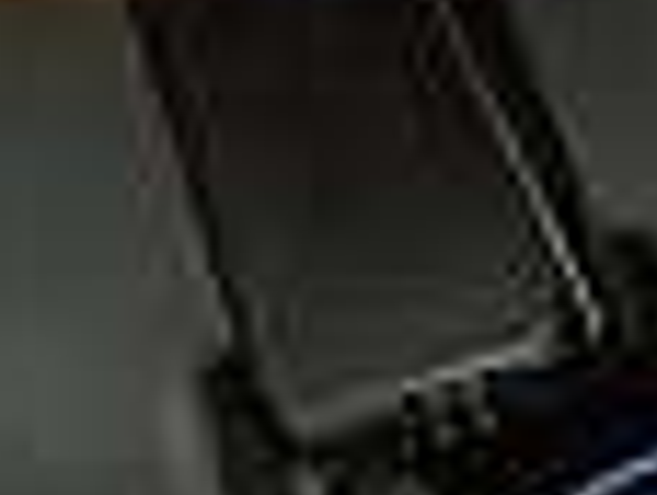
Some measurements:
[INFO] the surface at x=351, y=51 / the surface at x=363, y=17 distance: 0.9 inches
[INFO] the surface at x=351, y=51 depth from viewpoint: 21.0 inches
[INFO] farther object (the surface at x=363, y=17 | the surface at x=17, y=28): The surface at x=363, y=17
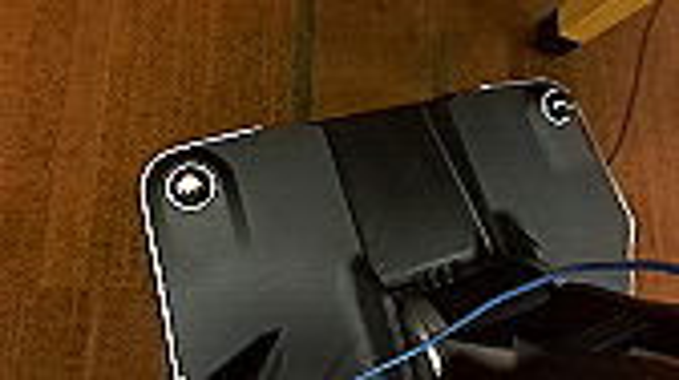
[INFO] the surface at x=191, y=95 / the surface at x=559, y=297 distance: 26.5 inches
[INFO] the surface at x=559, y=297 depth from viewpoint: 13.6 inches
[INFO] farther object (the surface at x=632, y=353 | the surface at x=600, y=236): The surface at x=600, y=236
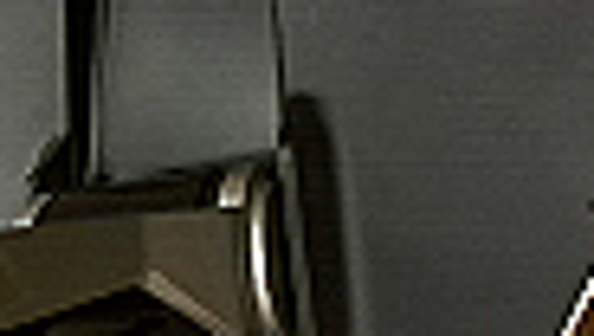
[INFO] the surface at x=545, y=61 / the surface at x=584, y=3 distance: 1.6 inches
[INFO] the surface at x=545, y=61 depth from viewpoint: 15.2 inches
[INFO] farther object (the surface at x=526, y=74 | the surface at x=138, y=151): The surface at x=138, y=151
